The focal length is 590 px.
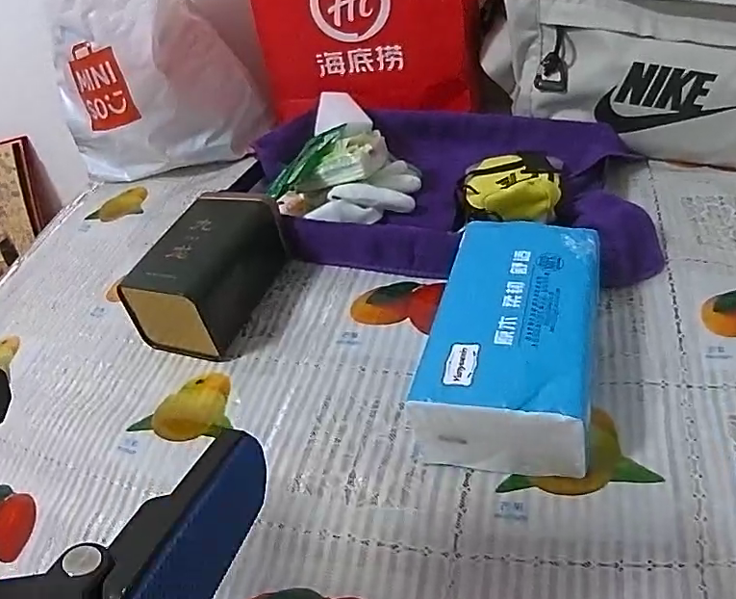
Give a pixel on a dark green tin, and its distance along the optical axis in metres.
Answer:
(207,270), 0.397 metres

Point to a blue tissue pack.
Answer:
[515, 338]

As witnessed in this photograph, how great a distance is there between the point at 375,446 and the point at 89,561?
10.67 inches

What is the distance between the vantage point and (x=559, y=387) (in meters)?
0.27

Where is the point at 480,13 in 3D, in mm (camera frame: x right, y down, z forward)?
(114, -317, 596)

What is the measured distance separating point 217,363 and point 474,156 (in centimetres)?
31.6

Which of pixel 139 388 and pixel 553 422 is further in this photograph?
pixel 139 388

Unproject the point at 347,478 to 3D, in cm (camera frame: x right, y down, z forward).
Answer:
(-1.4, 9.9, 32.1)

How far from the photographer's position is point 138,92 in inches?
22.47

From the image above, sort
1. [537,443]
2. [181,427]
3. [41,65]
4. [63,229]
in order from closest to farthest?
[537,443] < [181,427] < [63,229] < [41,65]

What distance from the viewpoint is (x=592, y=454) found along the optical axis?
300 mm

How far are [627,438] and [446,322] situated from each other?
0.12 metres

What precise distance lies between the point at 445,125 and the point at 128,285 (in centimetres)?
34.7

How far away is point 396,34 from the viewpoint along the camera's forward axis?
55.8 centimetres

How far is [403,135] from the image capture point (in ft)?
1.97

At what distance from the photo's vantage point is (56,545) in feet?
1.04

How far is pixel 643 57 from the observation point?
462 mm

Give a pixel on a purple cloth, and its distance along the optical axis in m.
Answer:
(396, 238), 0.435 m

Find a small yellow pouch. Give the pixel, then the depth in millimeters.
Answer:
(515,189), 410 millimeters

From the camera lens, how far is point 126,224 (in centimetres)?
60.0

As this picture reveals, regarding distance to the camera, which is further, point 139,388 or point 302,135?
point 302,135
